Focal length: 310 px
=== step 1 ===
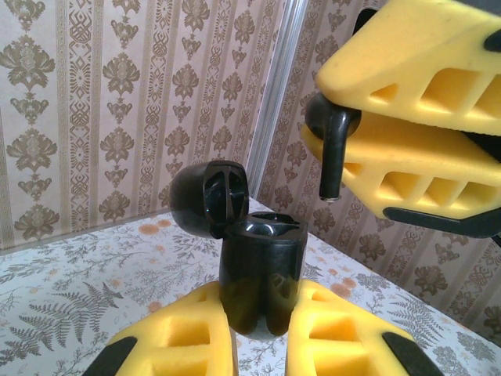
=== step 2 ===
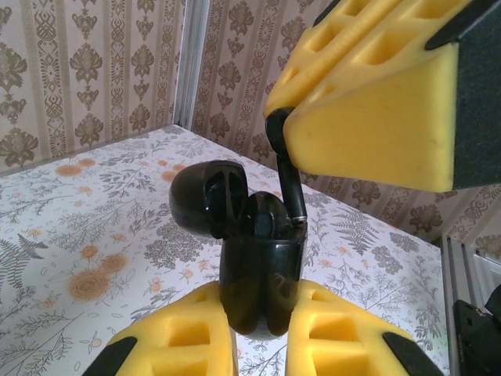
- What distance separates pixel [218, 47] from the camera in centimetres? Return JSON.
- {"result_cm": 76.4}
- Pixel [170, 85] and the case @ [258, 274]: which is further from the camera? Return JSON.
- {"result": "pixel [170, 85]"}
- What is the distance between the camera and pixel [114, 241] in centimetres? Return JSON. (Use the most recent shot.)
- {"result_cm": 43.6}
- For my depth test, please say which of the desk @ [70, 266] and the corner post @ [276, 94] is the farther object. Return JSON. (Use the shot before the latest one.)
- {"result": "corner post"}
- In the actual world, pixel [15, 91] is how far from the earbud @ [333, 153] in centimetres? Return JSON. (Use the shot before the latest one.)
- {"result_cm": 53.7}
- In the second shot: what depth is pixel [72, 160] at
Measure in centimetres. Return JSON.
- {"result_cm": 57.5}
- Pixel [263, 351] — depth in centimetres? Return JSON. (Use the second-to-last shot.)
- {"result_cm": 43.7}
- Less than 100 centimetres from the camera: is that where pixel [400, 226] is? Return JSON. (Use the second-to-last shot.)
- {"result": true}
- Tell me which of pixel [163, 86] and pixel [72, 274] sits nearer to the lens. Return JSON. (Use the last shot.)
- {"result": "pixel [72, 274]"}
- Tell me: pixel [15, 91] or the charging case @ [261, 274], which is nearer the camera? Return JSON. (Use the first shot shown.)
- {"result": "charging case @ [261, 274]"}
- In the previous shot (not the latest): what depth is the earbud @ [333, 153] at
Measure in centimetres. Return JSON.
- {"result_cm": 8.2}
